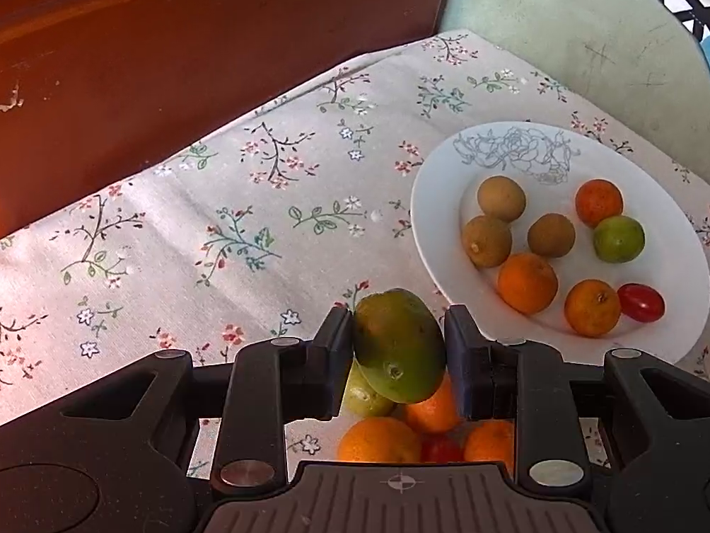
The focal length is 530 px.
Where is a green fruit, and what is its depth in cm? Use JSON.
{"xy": [400, 350], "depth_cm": 13.2}
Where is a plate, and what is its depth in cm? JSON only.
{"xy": [549, 161], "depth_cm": 36.8}
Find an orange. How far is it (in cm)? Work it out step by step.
Location: (526, 279)
Opposite edges: (509, 306), (544, 260)
Size in the image = √((544 − 509)² + (306 − 260)²) = 58 px
Real size ≈ 3.0 cm
Distance from the camera = focal length × real size ÷ size in the image = 530 × 3.0 ÷ 58 = 27.4 cm
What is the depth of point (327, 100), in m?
0.370
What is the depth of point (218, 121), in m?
0.337
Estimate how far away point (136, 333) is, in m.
0.222
